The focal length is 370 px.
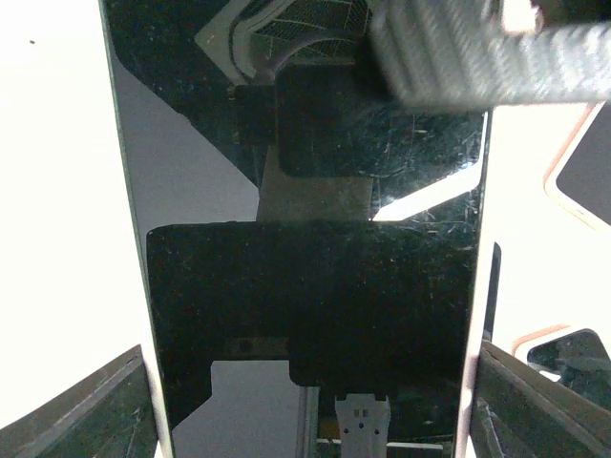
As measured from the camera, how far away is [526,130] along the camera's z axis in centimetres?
36.7

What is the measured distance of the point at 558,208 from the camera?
1.130ft

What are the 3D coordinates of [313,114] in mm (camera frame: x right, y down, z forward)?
(1, -23, 72)

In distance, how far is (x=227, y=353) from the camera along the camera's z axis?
0.083m

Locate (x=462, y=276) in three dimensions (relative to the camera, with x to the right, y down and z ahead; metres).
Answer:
(0.032, 0.010, 0.077)

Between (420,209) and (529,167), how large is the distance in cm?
34.3

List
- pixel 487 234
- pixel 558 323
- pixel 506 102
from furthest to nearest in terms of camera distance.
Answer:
pixel 558 323 > pixel 487 234 > pixel 506 102

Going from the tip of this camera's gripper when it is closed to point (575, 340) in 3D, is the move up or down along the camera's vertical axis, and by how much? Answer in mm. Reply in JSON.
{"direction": "down", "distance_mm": 56}

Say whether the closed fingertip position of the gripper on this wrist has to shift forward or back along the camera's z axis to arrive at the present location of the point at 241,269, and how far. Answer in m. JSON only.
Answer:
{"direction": "back", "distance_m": 0.017}

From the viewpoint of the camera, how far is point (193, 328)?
8.2cm

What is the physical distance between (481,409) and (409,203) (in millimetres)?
50

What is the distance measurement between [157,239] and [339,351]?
0.151ft

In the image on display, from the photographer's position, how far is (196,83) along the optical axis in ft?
0.238

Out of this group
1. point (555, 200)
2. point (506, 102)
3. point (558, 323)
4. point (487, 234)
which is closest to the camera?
point (506, 102)

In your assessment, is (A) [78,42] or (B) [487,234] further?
(A) [78,42]

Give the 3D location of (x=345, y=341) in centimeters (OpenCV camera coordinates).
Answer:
(0.8, 2.4, 8.2)

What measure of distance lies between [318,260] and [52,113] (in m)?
0.370

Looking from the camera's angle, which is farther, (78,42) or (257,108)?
(78,42)

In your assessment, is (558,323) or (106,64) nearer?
(106,64)

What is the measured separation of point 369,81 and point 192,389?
0.077 meters

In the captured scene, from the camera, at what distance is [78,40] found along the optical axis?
0.363 metres

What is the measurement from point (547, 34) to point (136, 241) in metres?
0.079

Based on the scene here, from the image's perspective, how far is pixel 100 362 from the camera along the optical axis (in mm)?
282

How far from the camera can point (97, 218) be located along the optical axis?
31.4cm

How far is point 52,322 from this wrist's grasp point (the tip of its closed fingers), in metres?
0.280

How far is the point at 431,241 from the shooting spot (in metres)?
0.076

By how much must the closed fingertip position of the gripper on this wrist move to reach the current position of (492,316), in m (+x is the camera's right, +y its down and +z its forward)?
(0.153, 0.038, 0.214)
